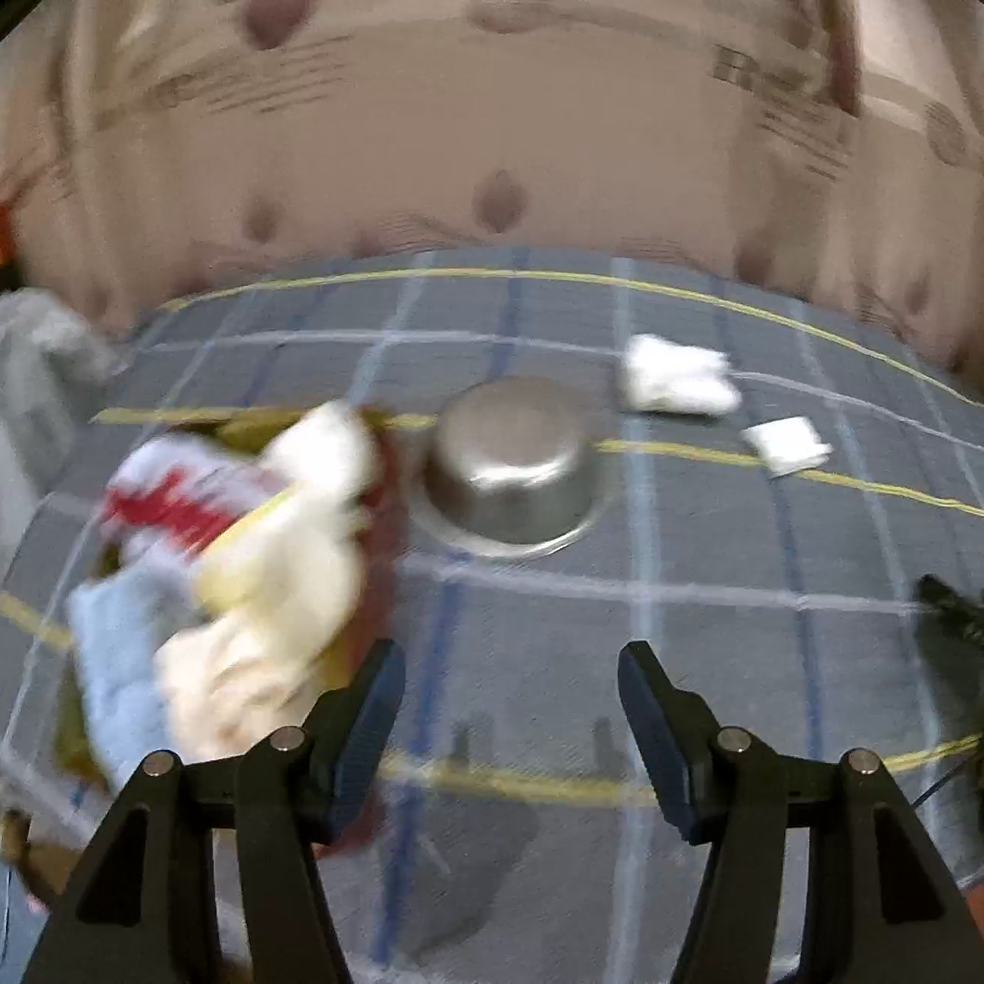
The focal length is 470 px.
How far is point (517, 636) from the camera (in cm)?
23.7
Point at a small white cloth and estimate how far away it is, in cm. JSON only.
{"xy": [667, 377], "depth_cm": 31.1}
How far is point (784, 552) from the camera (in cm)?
26.5
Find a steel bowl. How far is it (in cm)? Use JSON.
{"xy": [511, 476], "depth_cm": 24.9}
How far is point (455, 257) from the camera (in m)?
0.442
